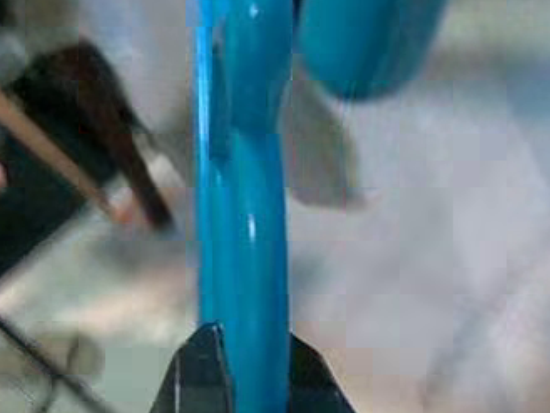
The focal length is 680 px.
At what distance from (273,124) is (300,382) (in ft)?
0.104

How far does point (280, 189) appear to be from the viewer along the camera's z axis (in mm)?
77

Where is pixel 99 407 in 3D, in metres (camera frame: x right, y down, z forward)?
(-0.276, 0.317, 1.029)

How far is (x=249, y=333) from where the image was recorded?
7.5 centimetres

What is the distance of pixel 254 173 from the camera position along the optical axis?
0.248 ft

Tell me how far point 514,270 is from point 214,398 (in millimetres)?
1079

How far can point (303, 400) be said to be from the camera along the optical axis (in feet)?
0.264

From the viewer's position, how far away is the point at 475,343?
1.013 metres

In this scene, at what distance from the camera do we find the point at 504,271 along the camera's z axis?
109.0 cm

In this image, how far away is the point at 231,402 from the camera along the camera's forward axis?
7.6 centimetres

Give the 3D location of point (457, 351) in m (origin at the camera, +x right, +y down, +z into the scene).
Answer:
(0.263, 0.213, 1.013)

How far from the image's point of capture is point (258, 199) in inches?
2.95

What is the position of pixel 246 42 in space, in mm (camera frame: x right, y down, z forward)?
(-3, -17, 73)

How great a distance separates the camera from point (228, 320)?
7.7 centimetres
